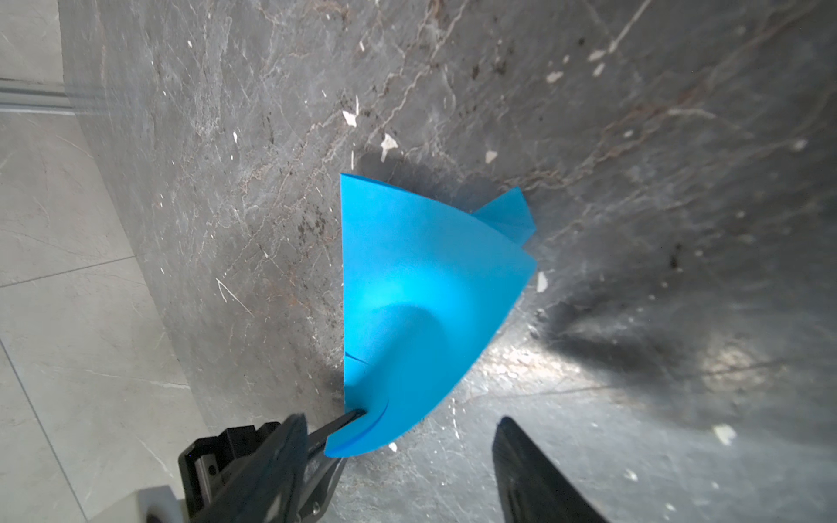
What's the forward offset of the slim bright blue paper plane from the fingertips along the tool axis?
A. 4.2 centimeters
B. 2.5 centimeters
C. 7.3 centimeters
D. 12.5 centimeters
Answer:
A.
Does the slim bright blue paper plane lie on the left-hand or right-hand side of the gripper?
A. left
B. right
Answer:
B.
